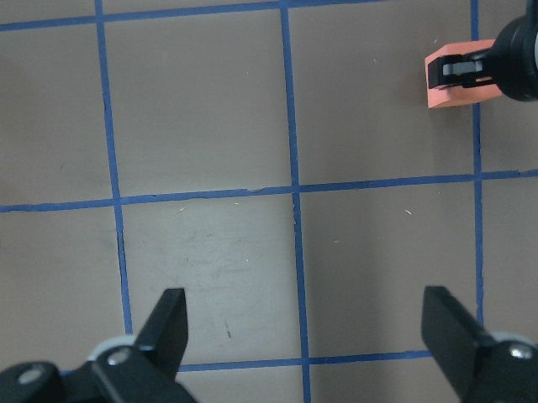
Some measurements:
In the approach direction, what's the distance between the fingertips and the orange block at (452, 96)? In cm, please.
30.2 centimetres

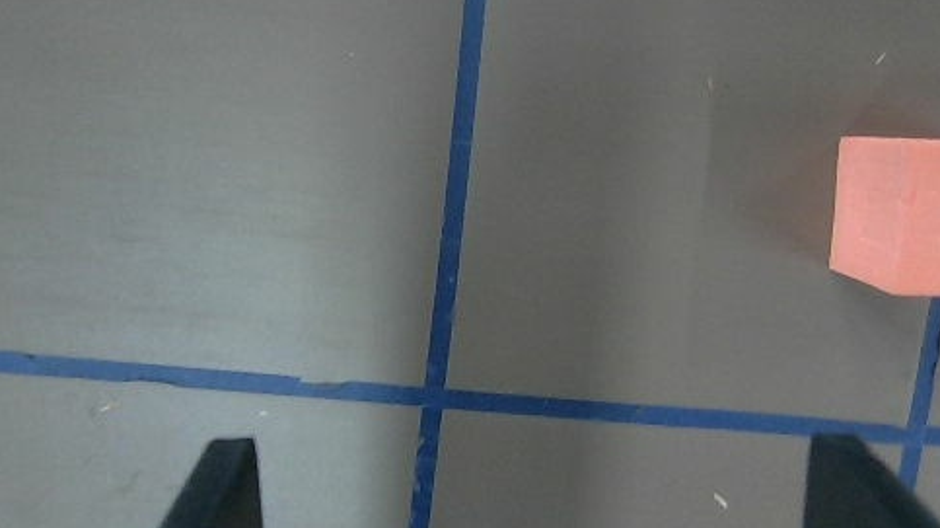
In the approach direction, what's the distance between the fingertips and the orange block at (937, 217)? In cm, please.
22.5 centimetres

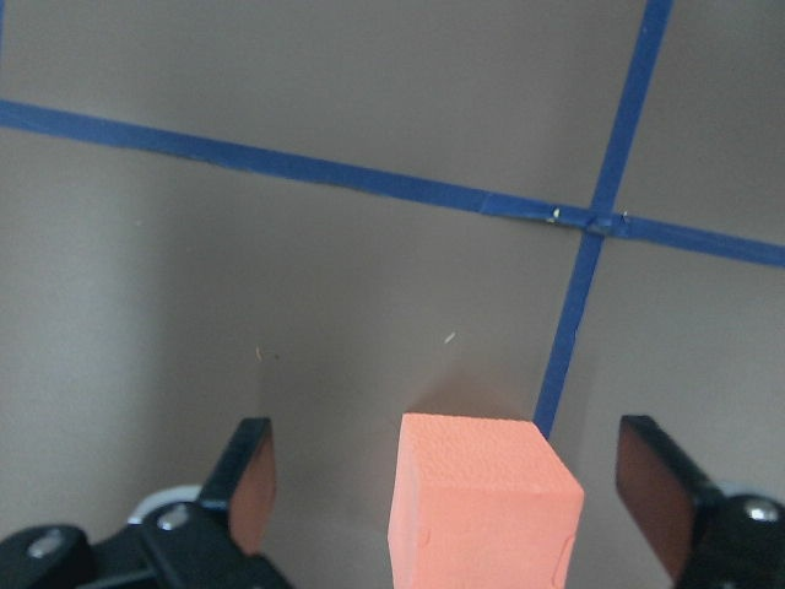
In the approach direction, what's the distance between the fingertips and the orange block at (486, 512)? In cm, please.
3.3 centimetres

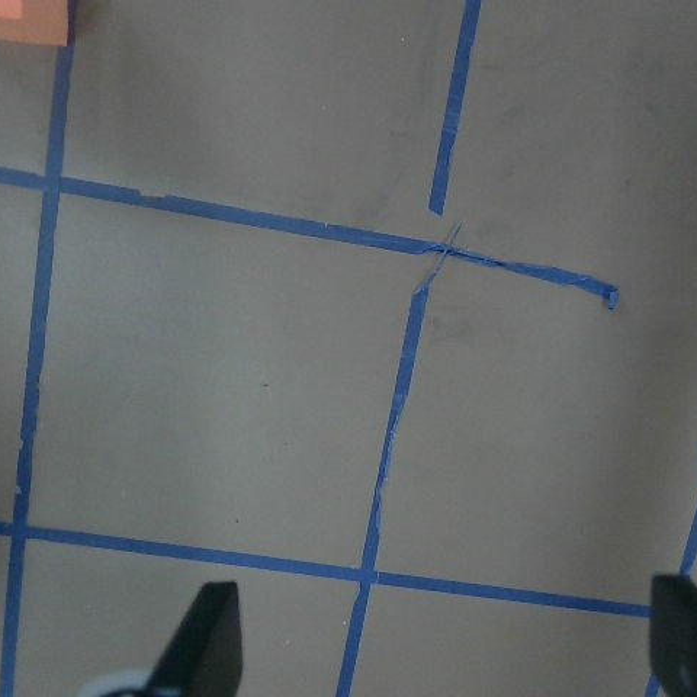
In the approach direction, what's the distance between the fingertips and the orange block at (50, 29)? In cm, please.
25.3 centimetres

